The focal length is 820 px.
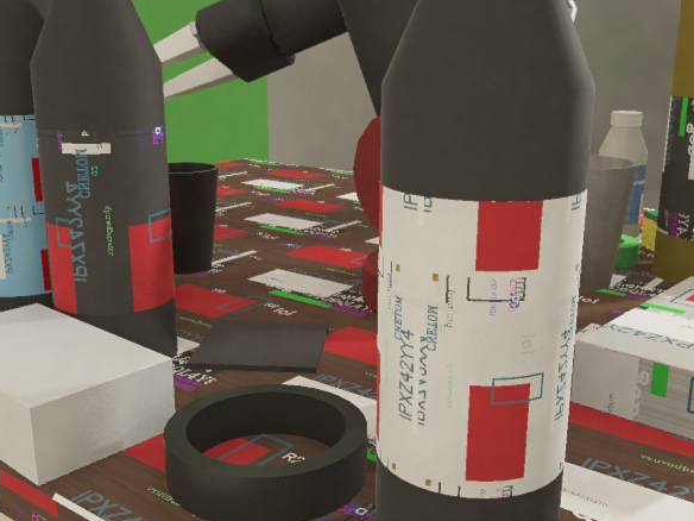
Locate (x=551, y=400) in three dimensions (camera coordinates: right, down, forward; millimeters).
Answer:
(75, 51, 299)

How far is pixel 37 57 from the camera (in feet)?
1.534

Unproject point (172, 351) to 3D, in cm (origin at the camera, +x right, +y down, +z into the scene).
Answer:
(-11.3, 5.9, 53.3)

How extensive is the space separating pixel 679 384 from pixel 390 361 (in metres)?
0.198

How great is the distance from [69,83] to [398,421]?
0.280 m

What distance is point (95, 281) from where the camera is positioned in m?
0.488

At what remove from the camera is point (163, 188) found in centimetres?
50.4

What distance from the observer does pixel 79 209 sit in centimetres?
47.7

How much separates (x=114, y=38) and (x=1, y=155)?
0.359 feet

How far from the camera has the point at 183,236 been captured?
0.709 metres

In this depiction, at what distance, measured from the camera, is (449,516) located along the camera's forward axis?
304 millimetres

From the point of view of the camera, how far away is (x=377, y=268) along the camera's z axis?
615 mm

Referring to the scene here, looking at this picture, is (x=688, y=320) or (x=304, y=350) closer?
(x=688, y=320)

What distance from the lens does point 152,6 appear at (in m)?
2.473

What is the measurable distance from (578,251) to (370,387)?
0.733 feet

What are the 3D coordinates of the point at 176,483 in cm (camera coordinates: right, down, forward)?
(-7.6, 9.9, 36.5)

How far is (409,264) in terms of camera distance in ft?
0.949

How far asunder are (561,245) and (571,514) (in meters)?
0.143

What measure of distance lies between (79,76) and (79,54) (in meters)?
0.012
